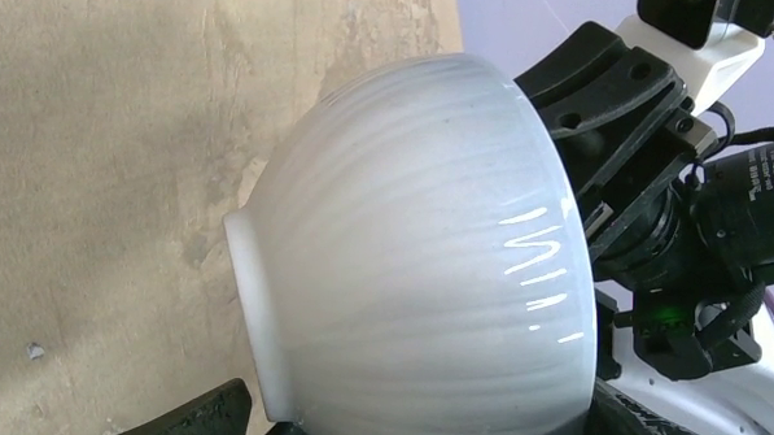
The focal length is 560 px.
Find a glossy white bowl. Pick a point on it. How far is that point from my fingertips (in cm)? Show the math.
Where the fingertips would meet: at (413, 387), depth ≈ 14.8 cm
Glossy white bowl: at (409, 247), depth ≈ 10.6 cm
Forward = object depth - fingertip depth = 10.6 - 14.8 = -4.2 cm
Right of the fingertips ≈ 0.1 cm
Down from the fingertips ≈ -3.3 cm
Straight-line distance = sqrt(forward^2 + right^2 + down^2) = sqrt((-4.2)^2 + 0.1^2 + (-3.3)^2) = 5.3 cm
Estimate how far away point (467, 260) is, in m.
0.105
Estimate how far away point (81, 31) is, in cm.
19.9
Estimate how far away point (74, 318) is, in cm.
19.6
